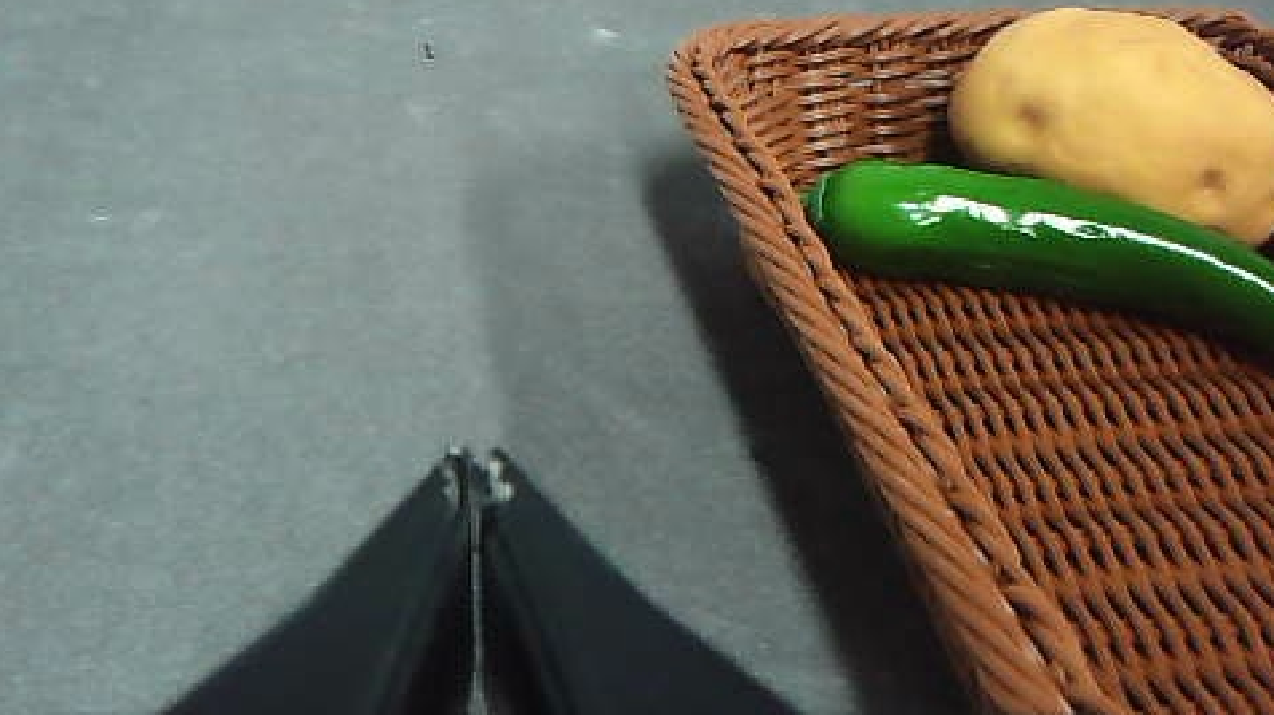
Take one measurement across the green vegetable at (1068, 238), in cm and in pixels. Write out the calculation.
Physical size ≈ 2.8 cm
Endpoints: (1056, 292), (1079, 190)
Apparent size = √((1079 − 1056)² + (292 − 190)²) = 105 px
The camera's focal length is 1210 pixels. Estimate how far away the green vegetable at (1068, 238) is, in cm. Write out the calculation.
Distance = focal length × physical size / apparent size = 1210 × 2.8 / 105 = 32.3 cm
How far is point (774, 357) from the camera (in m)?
0.335
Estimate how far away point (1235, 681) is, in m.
0.232
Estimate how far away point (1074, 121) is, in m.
0.326
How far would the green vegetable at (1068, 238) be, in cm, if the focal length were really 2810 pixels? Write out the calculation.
Distance = focal length × physical size / apparent size = 2810 × 2.8 / 105 = 74.9 cm
